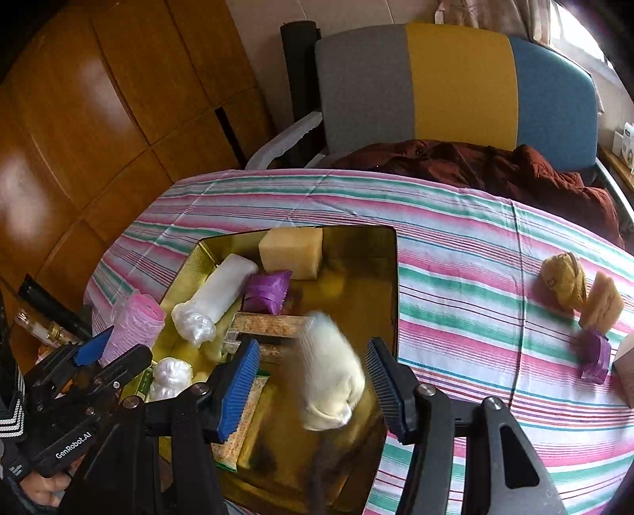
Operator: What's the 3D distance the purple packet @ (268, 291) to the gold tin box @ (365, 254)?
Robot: 11.6 centimetres
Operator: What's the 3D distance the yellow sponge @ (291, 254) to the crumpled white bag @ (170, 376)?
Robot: 18.2 centimetres
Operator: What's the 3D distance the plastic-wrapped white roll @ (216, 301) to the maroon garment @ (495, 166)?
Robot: 69.6 centimetres
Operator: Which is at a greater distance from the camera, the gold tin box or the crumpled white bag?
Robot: The gold tin box
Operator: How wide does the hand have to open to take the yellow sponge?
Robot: 7.0 centimetres
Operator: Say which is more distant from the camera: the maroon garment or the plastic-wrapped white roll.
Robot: The maroon garment
